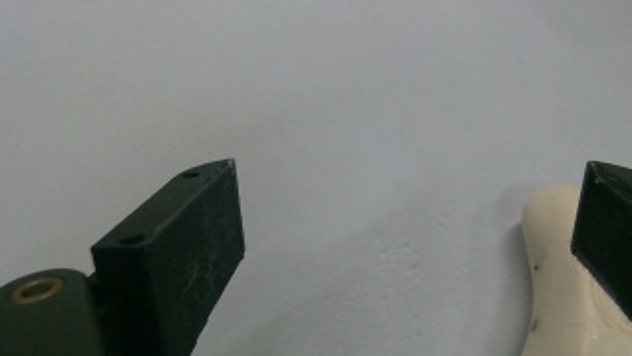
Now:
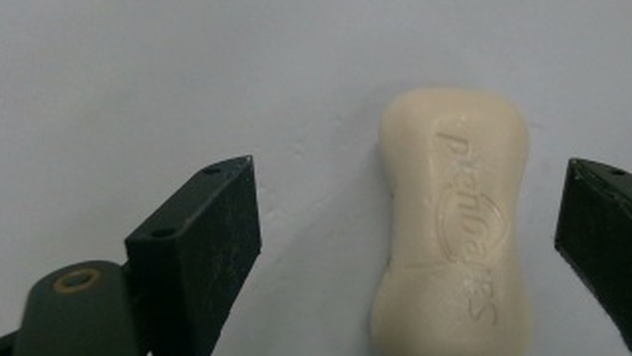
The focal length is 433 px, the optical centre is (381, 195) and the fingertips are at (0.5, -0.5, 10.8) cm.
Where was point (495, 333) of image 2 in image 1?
out of view
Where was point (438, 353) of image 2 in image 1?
out of view
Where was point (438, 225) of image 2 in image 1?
[593, 292]
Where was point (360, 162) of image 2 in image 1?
[496, 242]
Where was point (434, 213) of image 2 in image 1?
[589, 280]
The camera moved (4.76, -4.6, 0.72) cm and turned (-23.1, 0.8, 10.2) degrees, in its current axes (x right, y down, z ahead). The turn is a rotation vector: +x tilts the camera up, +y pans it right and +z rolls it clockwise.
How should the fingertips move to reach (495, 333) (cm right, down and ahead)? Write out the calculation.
Same point in image 1: out of view, so can't triangulate
Depth by eye: about 12.5 cm
Right of the camera = (x - centre x) * depth / focal length = (495 - 381) * 12.5 / 433 = 3.3 cm
Down from the camera = (y - centre y) * depth / focal length = (333 - 195) * 12.5 / 433 = 4.0 cm
From the fingertips = (right, down, depth) - fingertips = (3.3, 4.0, 12.5) - (0.5, -0.5, 10.8) = (2.8, 4.5, 1.7) cm
Would closing now pinch that exact spot? no
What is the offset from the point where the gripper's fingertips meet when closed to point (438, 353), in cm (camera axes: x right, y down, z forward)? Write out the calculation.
Same point in image 1: out of view, so can't triangulate
Depth by eye: about 12.5 cm
Right of the camera = (x - centre x) * depth / focal length = (438 - 381) * 12.5 / 433 = 1.6 cm
Down from the camera = (y - centre y) * depth / focal length = (353 - 195) * 12.5 / 433 = 4.6 cm
From the fingertips = (right, down, depth) - fingertips = (1.6, 4.6, 12.5) - (0.5, -0.5, 10.8) = (1.1, 5.1, 1.7) cm
Would closing now pinch that exact spot? no
